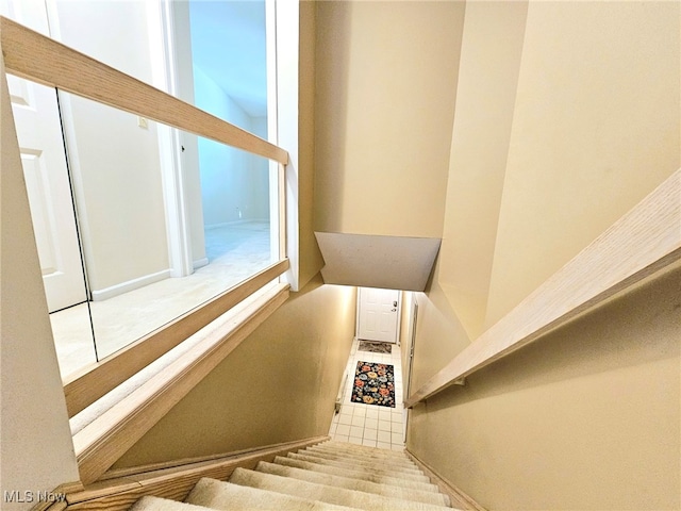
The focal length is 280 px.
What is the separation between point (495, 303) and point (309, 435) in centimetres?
240

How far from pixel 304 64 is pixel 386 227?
46.1 inches

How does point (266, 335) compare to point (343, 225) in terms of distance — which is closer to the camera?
point (266, 335)

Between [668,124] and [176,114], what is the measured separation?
3.74 ft

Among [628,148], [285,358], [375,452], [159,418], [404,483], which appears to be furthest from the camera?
[375,452]

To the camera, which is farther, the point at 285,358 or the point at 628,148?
the point at 285,358

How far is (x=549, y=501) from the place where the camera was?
711 mm

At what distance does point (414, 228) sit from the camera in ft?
6.77

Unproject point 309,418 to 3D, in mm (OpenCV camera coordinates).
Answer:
(-300, 1559, 2682)

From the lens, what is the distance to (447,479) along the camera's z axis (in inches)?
60.2

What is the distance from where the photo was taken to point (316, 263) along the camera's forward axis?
238 cm

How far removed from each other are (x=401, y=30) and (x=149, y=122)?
167cm

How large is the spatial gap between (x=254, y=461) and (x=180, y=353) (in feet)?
2.49

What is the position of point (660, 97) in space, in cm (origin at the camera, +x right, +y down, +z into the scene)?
(58, -29, 51)

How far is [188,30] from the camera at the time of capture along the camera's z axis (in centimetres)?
189

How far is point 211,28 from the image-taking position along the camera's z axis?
2.88 m

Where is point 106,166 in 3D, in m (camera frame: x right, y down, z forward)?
(-1.15, -0.44, 1.39)

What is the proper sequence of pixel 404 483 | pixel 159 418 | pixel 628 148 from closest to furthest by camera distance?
1. pixel 628 148
2. pixel 159 418
3. pixel 404 483

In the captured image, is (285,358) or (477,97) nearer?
(477,97)

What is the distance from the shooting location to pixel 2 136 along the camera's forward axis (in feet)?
1.33

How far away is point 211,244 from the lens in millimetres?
2742

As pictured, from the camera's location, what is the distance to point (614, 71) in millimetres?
615

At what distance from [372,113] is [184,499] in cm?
215
